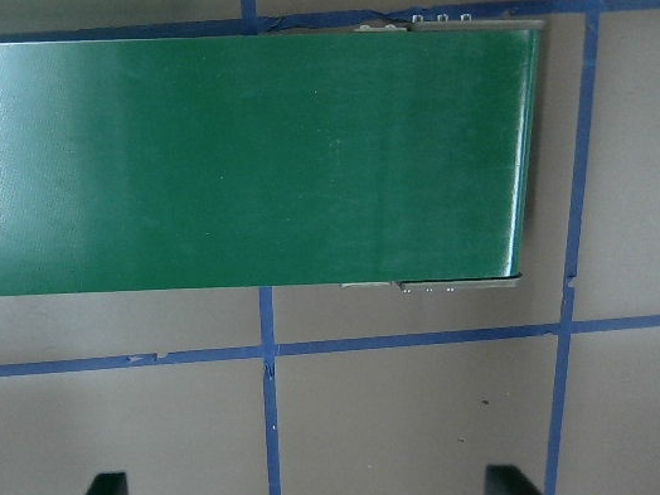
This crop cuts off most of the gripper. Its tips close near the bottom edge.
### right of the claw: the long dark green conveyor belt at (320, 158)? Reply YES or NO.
YES

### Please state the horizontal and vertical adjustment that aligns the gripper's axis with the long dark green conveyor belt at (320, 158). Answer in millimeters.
right by 24 millimeters; up by 104 millimeters

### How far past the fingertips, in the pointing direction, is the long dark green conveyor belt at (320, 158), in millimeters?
206 millimeters

